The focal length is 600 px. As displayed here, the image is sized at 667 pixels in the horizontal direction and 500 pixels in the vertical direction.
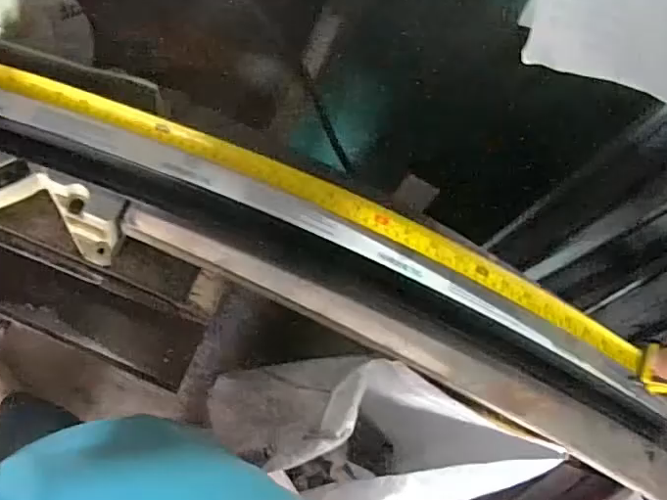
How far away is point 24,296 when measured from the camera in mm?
585

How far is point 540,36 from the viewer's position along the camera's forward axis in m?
0.312

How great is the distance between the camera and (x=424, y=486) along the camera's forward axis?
720 mm

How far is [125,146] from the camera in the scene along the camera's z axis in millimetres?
503

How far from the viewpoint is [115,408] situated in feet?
4.365
